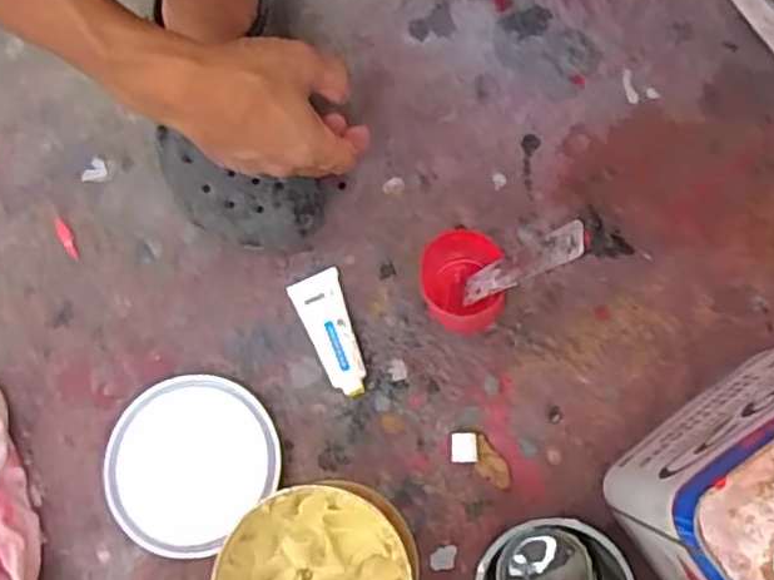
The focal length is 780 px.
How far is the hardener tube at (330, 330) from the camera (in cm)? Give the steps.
Opposite edges: (310, 276), (362, 393)
Actual span ≈ 9.4 cm
Apparent span = √((362 - 310)² + (393 - 276)²) = 128 px
Distance from the camera = focal length × actual span / apparent span = 780 × 9.4 / 128 = 57.3 cm
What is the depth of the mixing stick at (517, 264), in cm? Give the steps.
Opposite edges: (463, 292), (587, 234)
Actual span ≈ 8.1 cm
Apparent span = √((587 - 463)² + (292 - 234)²) = 137 px
Distance from the camera = focal length × actual span / apparent span = 780 × 8.1 / 137 = 46.1 cm
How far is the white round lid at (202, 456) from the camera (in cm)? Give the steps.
Opposite edges: (192, 374), (192, 560)
Actual span ≈ 13.2 cm
Apparent span = 560 - 374 = 186 px
Distance from the camera = focal length × actual span / apparent span = 780 × 13.2 / 186 = 55.4 cm
